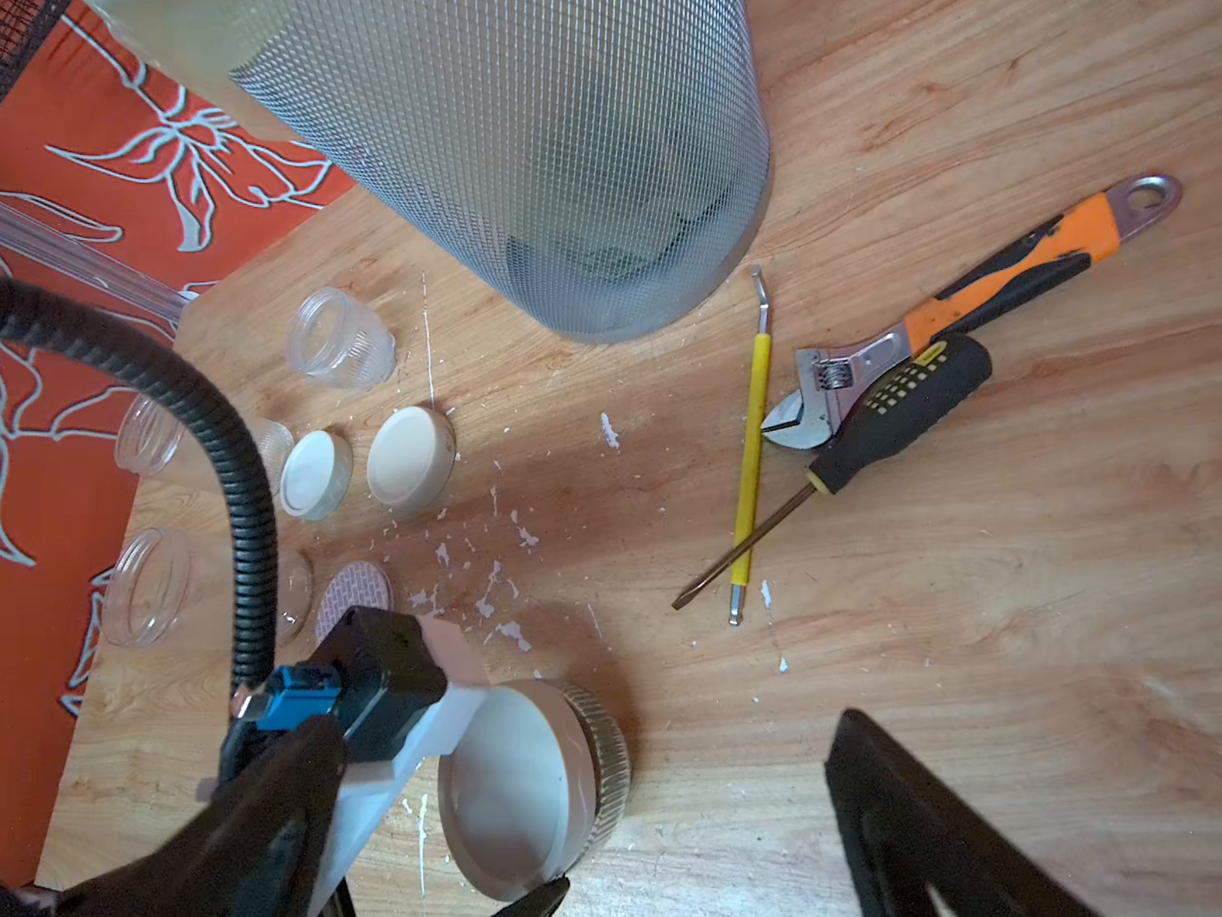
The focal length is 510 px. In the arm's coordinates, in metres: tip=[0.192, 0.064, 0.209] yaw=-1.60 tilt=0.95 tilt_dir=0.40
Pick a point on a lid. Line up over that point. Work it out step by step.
Lid: pixel (411, 456)
Where the gripper would land: (791, 692)
Error right in the image ≈ -0.274 m
Error up in the image ≈ 0.158 m
Image right, in the arm's axes = (cos(yaw), sin(yaw)) = (cos(-1.60), sin(-1.60)) = (-0.029, -1.000)
Image up, in the arm's axes = (-sin(yaw), cos(yaw)) = (1.000, -0.029)
Move = error right × image right + error up × image up = -0.274 × (-0.029, -1.000) + 0.158 × (1.000, -0.029) = (0.166, 0.269) m
New position = tip + move = (0.192, 0.064) + (0.166, 0.269) = (0.358, 0.333) m
Length of the move = √(0.166² + 0.269²) = 0.316 m
Lined up already (within 0.02 m)? 0.316 ≥ 0.02, so no
